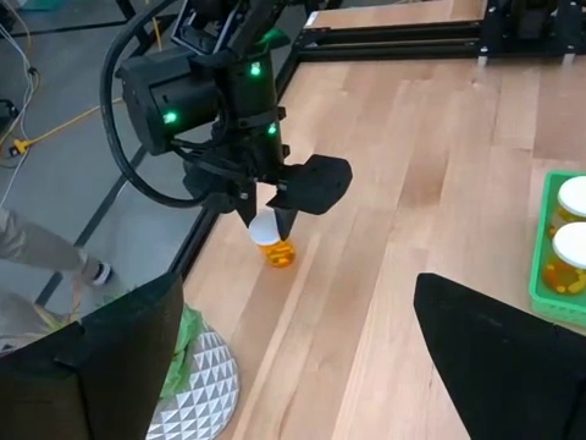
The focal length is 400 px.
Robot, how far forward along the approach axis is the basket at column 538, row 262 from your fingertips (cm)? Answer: Looking down the gripper's axis, the fingertips are behind the basket at column 538, row 262 by 26.1 centimeters.
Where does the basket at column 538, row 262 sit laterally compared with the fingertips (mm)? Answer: The horizontal offset in the image from the tool tip to the basket at column 538, row 262 is 277 millimeters right.
